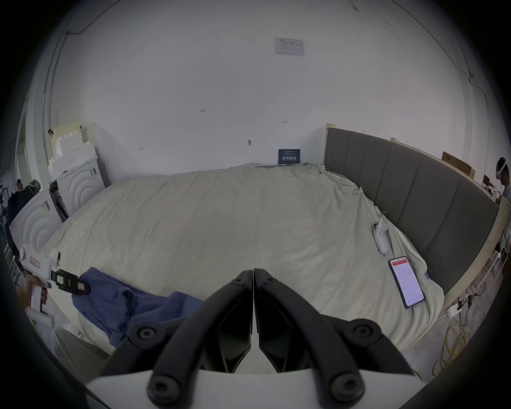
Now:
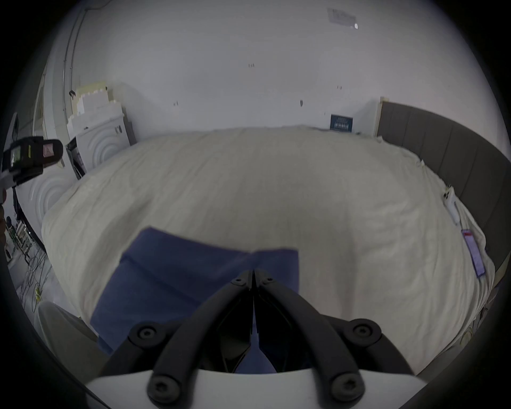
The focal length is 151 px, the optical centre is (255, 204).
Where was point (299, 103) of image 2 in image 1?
[247, 142]
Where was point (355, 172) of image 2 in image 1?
[269, 223]
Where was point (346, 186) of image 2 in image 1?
[254, 240]
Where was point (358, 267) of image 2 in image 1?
hidden
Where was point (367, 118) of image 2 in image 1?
[314, 147]
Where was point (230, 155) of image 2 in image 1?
[177, 214]
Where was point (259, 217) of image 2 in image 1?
[185, 271]
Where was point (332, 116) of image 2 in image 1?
[279, 150]
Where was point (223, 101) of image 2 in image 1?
[181, 146]
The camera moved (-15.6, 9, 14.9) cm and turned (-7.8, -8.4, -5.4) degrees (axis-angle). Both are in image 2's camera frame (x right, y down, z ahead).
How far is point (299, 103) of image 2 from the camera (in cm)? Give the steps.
Same point in image 1: (247, 142)
Lens distortion: too large to triangulate
Depth ≈ 86.6 cm
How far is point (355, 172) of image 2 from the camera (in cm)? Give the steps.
Same point in image 1: (269, 223)
Lens distortion: too large to triangulate
Depth ≈ 35.5 cm
